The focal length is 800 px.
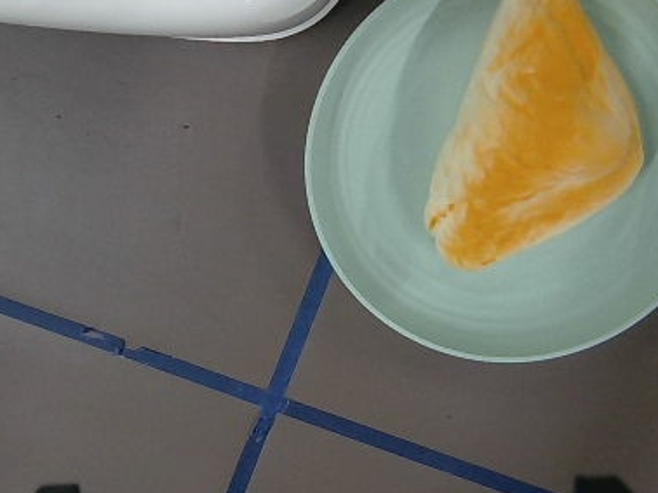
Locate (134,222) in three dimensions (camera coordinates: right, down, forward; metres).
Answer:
(-0.103, -0.013, 0.421)

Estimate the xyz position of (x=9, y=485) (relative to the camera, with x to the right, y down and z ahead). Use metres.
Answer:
(-0.185, 0.138, 0.462)

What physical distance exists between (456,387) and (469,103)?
15.7 centimetres

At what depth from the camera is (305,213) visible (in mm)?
419

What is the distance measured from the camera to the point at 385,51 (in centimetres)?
38.6

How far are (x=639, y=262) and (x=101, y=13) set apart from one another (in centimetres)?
29.0

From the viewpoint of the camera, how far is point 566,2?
1.164 feet

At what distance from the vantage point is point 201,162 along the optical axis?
0.412 metres

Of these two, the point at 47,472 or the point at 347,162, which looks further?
the point at 47,472

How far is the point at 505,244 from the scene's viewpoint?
392 millimetres

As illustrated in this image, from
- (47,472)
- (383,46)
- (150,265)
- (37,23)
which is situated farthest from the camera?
(47,472)

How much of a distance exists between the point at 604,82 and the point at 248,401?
24.4 centimetres

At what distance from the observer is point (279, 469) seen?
45.7 cm

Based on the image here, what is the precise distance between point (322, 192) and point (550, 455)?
19.2 centimetres

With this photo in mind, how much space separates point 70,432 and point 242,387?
10.3 cm

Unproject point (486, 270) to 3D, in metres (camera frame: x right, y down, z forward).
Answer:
(0.080, 0.012, 0.420)

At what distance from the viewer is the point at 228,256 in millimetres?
425

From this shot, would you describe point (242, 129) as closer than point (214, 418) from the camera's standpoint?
Yes

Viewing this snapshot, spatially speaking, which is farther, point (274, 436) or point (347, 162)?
point (274, 436)

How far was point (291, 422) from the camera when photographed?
1.474ft

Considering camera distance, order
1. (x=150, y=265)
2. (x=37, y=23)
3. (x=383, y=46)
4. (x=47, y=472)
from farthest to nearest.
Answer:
(x=47, y=472) > (x=150, y=265) > (x=383, y=46) > (x=37, y=23)

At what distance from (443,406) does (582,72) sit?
0.626 feet

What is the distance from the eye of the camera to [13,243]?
42.5cm
